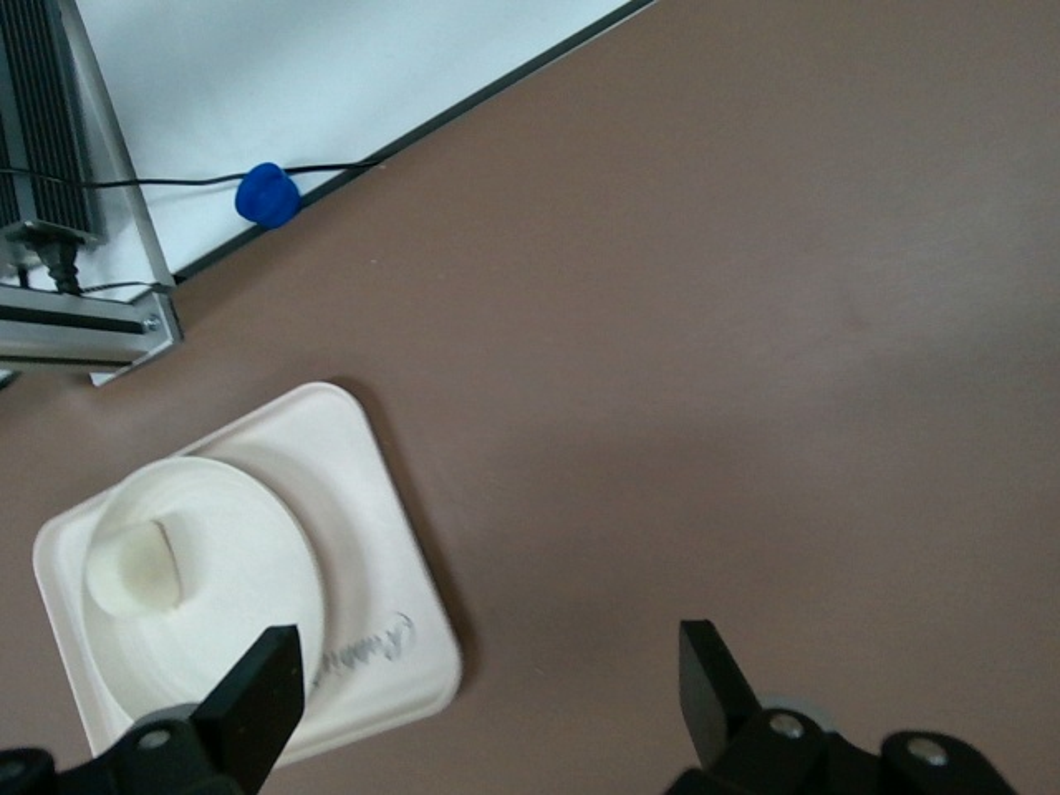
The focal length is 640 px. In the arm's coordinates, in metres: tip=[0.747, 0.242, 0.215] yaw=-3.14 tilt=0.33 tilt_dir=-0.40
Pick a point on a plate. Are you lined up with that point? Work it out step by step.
Plate: at (240, 547)
Spot straight below the gripper: (625, 507)
Gap right in the picture ≈ -0.260 m
Gap up in the picture ≈ -0.035 m
Picture right, in the arm's axes = (cos(yaw), sin(yaw)) = (cos(-3.14), sin(-3.14)) = (-1.000, -0.002)
Picture up, in the arm's axes = (-sin(yaw), cos(yaw)) = (0.002, -1.000)
Move = gap right × picture right + gap up × picture up = -0.260 × (-1.000, -0.002) + (-0.035) × (0.002, -1.000) = (0.260, 0.036) m
Target = tip + move = (0.747, 0.242) + (0.260, 0.036) = (1.007, 0.278) m
Distance to move = √(0.260² + 0.036²) = 0.262 m
Lined up (within 0.02 m)? 0.262 ≥ 0.02, so no
